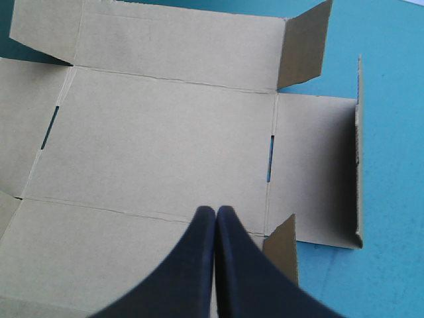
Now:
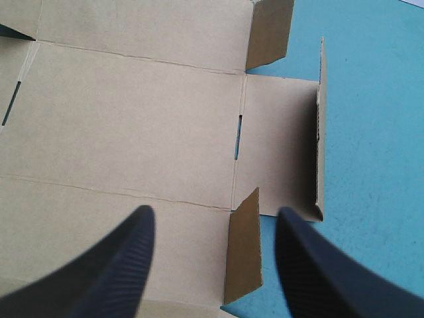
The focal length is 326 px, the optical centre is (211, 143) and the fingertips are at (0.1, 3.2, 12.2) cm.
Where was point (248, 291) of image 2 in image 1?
out of view
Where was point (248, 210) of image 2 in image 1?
[284, 237]
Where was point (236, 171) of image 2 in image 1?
[268, 194]
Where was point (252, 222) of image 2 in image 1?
[288, 250]
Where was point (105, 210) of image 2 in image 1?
[138, 234]
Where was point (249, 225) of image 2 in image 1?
[285, 253]
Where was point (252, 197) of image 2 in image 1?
[287, 224]
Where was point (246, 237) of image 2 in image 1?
[281, 266]
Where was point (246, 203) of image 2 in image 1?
[280, 230]
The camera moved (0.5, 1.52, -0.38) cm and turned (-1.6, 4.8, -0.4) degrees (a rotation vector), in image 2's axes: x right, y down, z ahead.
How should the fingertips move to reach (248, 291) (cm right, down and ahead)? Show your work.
In image 1: out of view, so can't triangulate
Depth by eye: about 28.1 cm
Right of the camera: about 3.1 cm
Down from the camera: about 12.6 cm
Offset = (right, down, depth) - fingertips = (3.1, 12.6, 28.1) - (0.1, 3.2, 12.2) = (3.0, 9.4, 15.9) cm
Would the fingertips close on that exact spot? no
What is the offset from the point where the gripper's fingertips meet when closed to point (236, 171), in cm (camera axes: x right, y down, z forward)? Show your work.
In image 1: (268, 194)
Lens distortion: small
Without the rotation = (268, 194) rotated by (1.6, -4.8, 0.4) degrees = (240, 184)
Disparity in y = 184 - 171 = 13 px
Pixels from centre = 184 - 143 = 41 px
Depth = (focal length * move down - pixels from centre * move ahead) / disparity = (326 * 1.52 - 41 * (-0.38)) / 13 = (495.52 - (-15.58)) / 13 = 511.1 / 13 = 39.3 cm
Right of the camera = (x - centre x) * depth / focal length = (236 - 211) * 39.3 / 326 = 3.0 cm
Down from the camera = (y - centre y) * depth / focal length = (171 - 143) * 39.3 / 326 = 3.4 cm
Offset = (right, down, depth) - fingertips = (3.0, 3.4, 39.3) - (0.1, 3.2, 12.2) = (2.9, 0.2, 27.1) cm
Would the fingertips close on that exact spot? no
